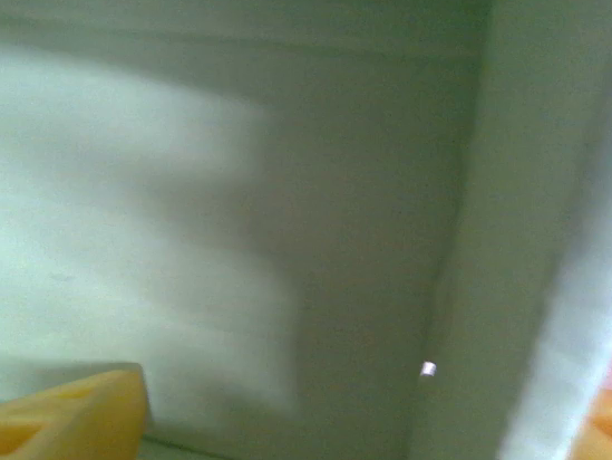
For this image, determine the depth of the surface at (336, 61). 7.2 cm
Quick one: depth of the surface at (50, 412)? 7.2 cm
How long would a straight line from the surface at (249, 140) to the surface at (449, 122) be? 3.4 cm
